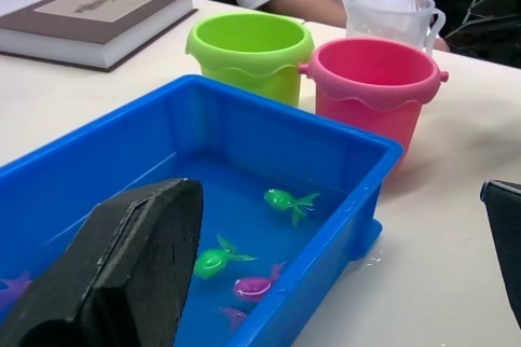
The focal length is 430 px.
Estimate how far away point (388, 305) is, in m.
0.288
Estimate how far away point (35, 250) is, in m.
0.266
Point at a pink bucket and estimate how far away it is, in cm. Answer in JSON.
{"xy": [381, 73], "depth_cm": 40.4}
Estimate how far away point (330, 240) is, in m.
0.218
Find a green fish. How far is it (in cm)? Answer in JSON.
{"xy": [210, 262], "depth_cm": 28.2}
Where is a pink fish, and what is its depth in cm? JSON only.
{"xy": [249, 289], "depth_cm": 27.1}
